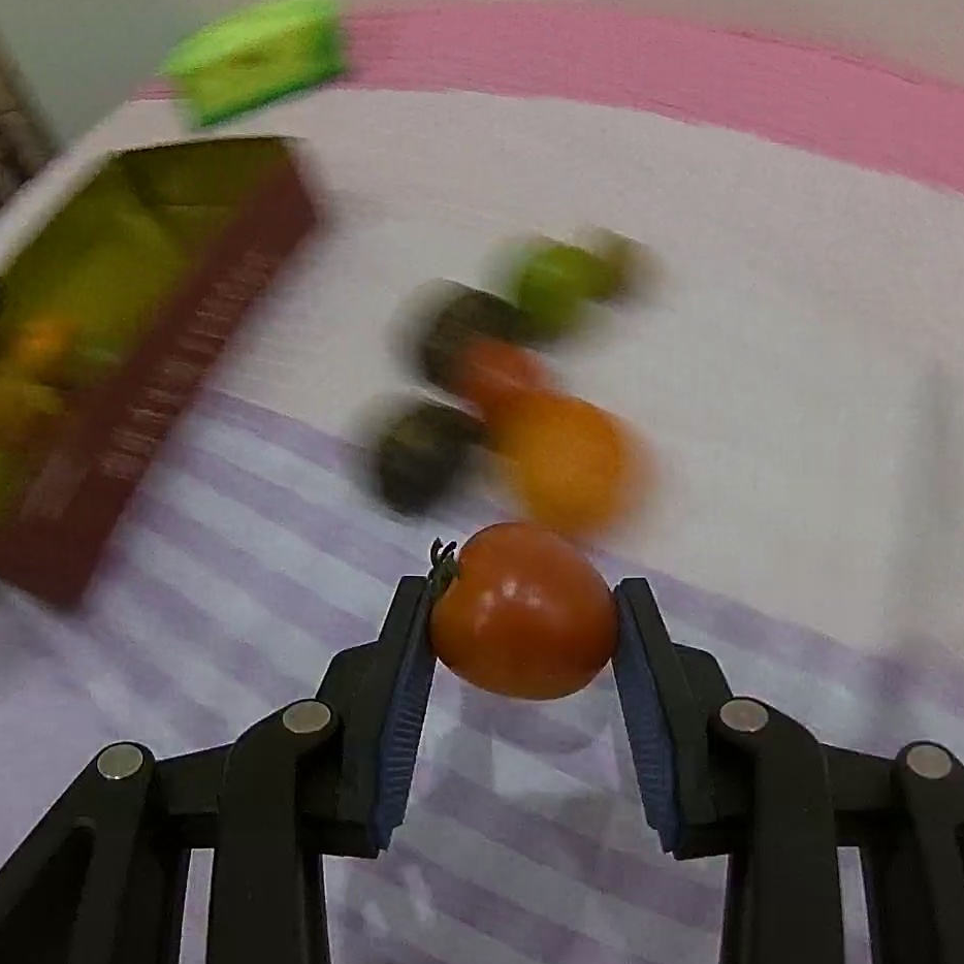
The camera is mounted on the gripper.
Find the true width of the red tomato at (523, 612). In cm, please. Leave out the unit.
3.0
The table at (888, 393) or the red tomato at (523, 612), which one's closer?
red tomato
